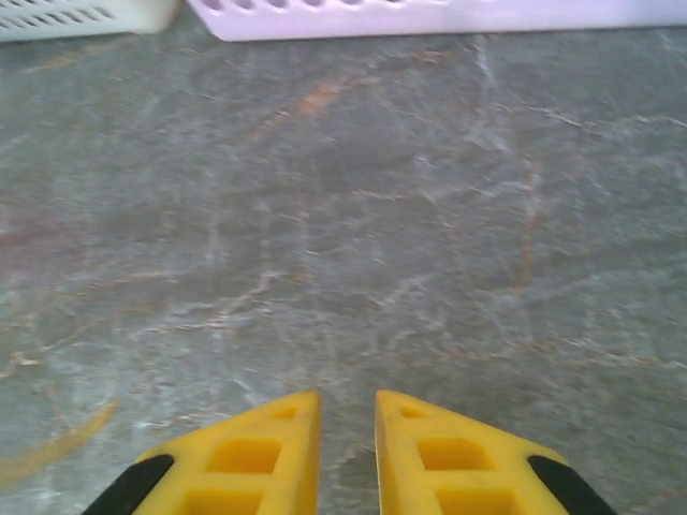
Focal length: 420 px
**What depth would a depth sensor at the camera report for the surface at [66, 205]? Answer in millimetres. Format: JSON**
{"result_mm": 181}

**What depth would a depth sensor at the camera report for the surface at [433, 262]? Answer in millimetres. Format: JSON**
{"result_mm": 124}

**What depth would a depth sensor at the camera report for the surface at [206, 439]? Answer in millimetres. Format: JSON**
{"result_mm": 69}

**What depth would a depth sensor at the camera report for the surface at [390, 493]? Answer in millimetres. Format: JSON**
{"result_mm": 69}

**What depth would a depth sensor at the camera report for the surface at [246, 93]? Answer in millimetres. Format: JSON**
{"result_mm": 173}

